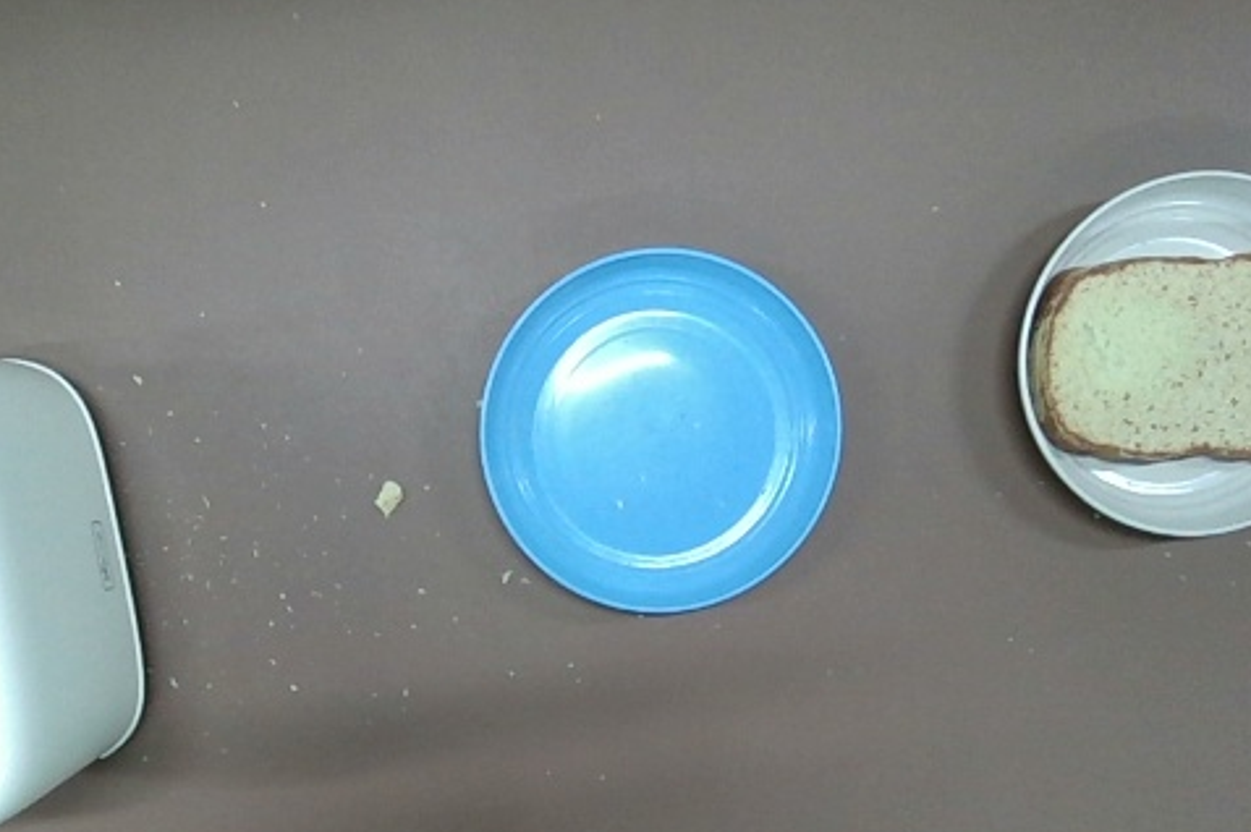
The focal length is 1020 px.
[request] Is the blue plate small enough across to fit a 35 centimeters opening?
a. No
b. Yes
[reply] b
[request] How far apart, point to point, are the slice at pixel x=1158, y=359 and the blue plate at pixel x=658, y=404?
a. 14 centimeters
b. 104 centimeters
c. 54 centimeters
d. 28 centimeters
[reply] d
